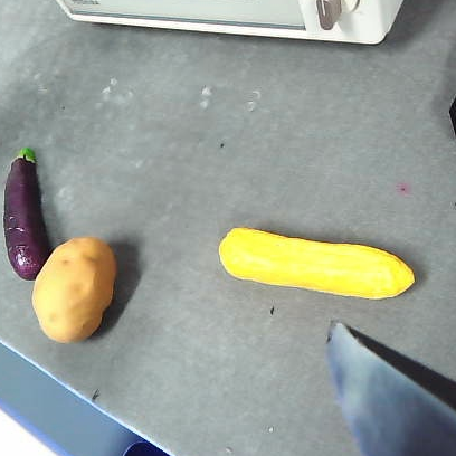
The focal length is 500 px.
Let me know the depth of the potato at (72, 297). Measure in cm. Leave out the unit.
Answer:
40.9
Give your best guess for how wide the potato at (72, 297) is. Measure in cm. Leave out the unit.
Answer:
6.4
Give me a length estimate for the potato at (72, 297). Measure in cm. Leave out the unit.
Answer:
9.1
